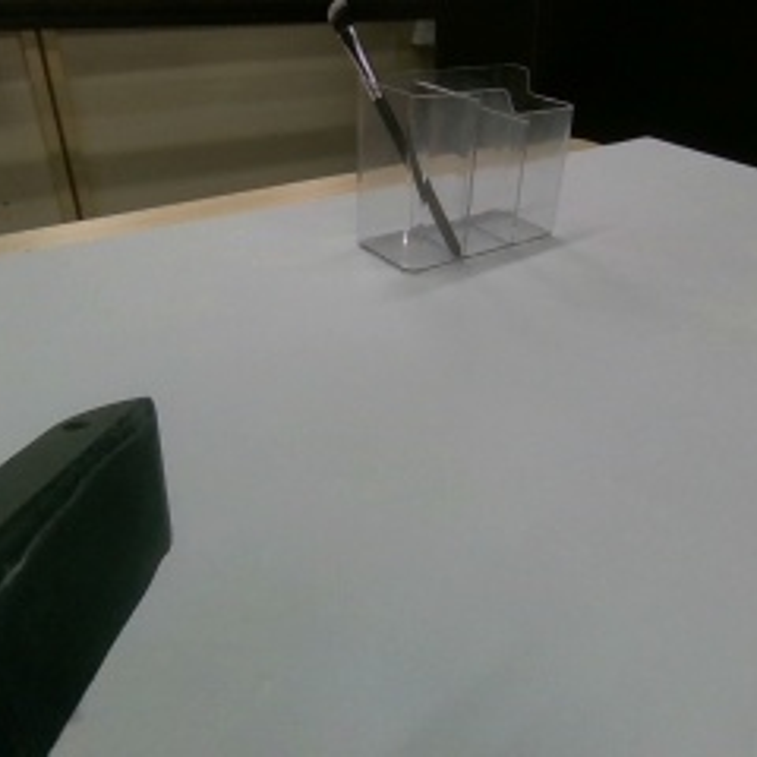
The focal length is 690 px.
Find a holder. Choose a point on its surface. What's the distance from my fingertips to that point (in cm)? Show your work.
Where the fingertips would meet: pixel (475, 425), depth: about 11.4 cm
Holder: pixel (487, 130), depth: about 38.5 cm
Ahead = object depth - fingertip depth = 38.5 - 11.4 = 27.1 cm
Right of the fingertips: about 3.0 cm
Down from the fingertips: about -14.8 cm
Distance = sqrt(ahead^2 + right^2 + down^2) = sqrt(27.1^2 + 3.0^2 + (-14.8)^2) = 31.0 cm
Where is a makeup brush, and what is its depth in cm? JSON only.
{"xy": [364, 61], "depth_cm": 38.0}
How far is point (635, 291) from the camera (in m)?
0.399
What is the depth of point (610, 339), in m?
0.352
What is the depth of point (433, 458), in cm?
26.4
